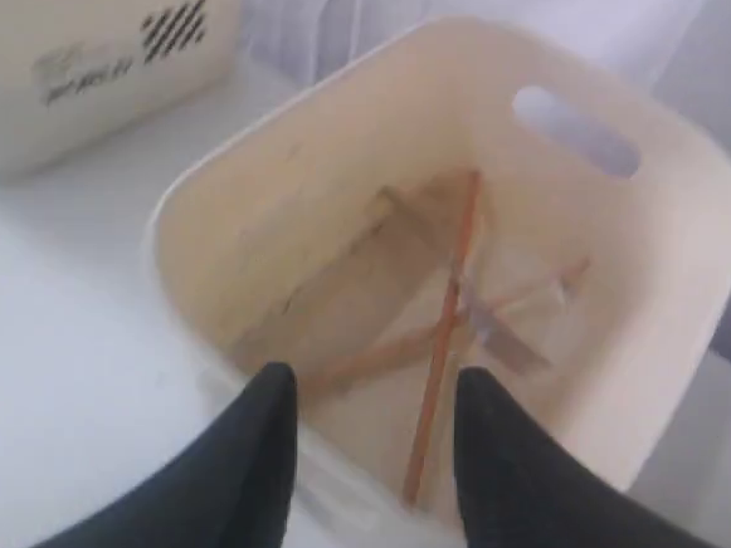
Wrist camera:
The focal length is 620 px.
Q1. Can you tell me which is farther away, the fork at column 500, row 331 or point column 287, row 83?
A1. The more distant is point column 287, row 83.

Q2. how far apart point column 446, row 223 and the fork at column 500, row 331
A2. That's roughly 86 millimetres.

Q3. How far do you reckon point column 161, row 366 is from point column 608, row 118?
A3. It comes to 265 millimetres.

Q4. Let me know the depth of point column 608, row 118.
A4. Its depth is about 312 millimetres.

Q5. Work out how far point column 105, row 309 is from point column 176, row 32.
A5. About 172 millimetres apart.

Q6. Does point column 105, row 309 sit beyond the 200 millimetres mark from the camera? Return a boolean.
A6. true

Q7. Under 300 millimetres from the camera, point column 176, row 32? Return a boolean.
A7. false

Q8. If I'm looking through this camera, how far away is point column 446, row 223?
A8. Estimated at 424 millimetres.

